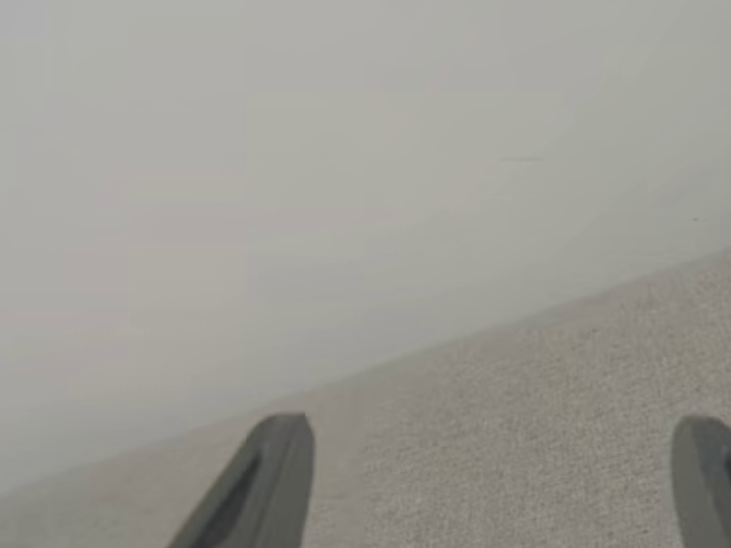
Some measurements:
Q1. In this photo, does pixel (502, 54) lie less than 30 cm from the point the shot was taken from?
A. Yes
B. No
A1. B. No

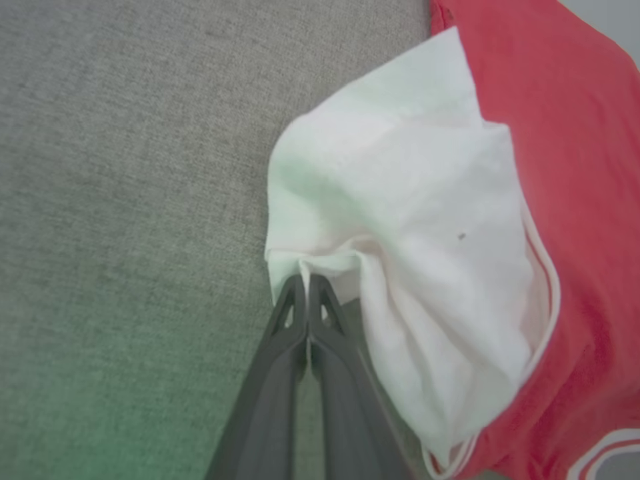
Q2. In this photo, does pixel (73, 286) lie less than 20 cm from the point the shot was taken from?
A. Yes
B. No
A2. A. Yes

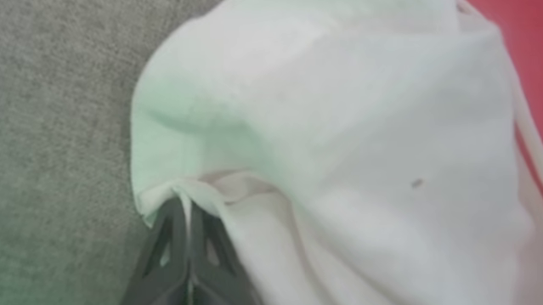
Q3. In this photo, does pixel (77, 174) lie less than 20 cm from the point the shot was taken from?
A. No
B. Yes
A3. B. Yes

